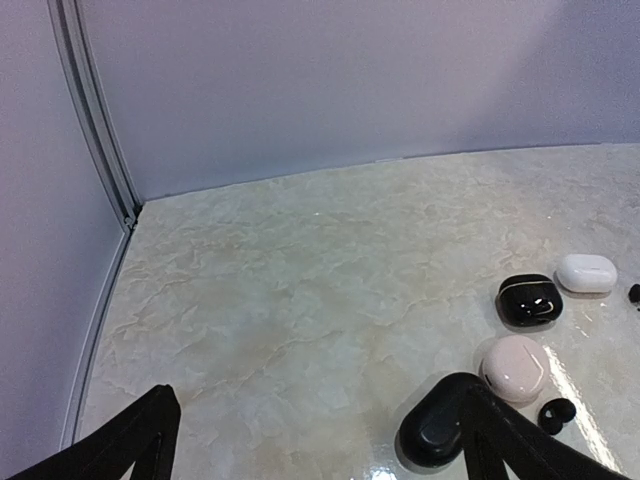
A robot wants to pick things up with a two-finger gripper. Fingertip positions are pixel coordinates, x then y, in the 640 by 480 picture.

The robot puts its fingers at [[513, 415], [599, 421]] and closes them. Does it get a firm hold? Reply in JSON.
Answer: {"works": false, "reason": "slips"}

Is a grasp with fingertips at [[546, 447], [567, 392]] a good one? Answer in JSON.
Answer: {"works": true}

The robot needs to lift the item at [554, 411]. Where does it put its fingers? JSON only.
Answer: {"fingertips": [[547, 450], [560, 386]]}

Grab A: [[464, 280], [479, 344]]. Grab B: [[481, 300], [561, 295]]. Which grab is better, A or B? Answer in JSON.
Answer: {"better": "B", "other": "misses"}

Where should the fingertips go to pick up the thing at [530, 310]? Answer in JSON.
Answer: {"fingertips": [[480, 286], [574, 321]]}

